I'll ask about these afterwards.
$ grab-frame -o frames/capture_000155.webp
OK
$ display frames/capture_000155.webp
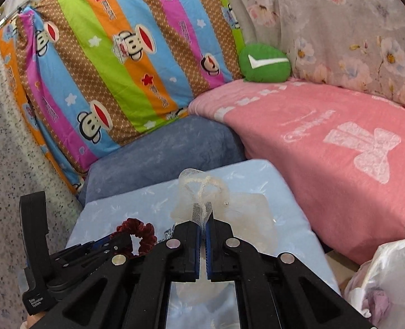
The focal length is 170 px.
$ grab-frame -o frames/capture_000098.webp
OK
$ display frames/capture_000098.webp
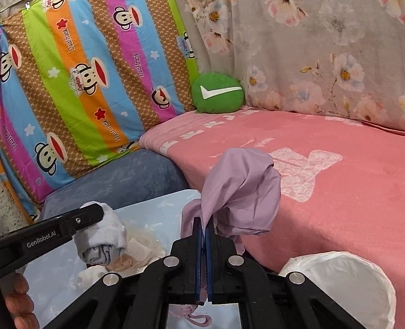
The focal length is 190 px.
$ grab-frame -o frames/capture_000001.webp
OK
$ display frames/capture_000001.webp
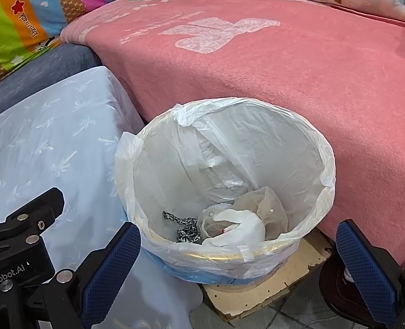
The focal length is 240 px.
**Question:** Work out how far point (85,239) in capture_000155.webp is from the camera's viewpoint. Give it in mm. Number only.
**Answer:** 398

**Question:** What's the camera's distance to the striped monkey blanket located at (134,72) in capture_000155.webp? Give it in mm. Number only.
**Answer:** 747

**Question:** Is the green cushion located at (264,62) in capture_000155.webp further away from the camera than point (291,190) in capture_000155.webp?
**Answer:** yes

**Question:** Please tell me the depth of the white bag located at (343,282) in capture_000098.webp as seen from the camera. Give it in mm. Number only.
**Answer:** 263

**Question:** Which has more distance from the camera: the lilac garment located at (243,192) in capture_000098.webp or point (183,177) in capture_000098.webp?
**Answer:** point (183,177) in capture_000098.webp

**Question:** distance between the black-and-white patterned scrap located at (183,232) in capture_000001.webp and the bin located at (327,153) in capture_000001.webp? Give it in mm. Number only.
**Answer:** 255

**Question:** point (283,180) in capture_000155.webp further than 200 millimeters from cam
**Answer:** yes

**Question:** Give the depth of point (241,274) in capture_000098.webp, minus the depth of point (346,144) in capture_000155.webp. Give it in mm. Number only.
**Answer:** -261

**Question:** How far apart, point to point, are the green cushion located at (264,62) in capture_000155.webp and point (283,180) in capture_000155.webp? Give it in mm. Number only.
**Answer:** 897

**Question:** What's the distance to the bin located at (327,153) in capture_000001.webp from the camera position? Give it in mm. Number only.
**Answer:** 250

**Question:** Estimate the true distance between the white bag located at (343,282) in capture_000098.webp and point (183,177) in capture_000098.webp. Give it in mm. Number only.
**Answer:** 762

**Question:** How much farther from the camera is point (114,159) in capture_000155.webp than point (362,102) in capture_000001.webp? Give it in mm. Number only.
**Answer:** 541

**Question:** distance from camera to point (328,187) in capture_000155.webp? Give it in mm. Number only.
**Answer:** 326

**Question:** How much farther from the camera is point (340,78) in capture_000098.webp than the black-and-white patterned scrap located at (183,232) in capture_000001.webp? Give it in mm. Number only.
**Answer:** 248

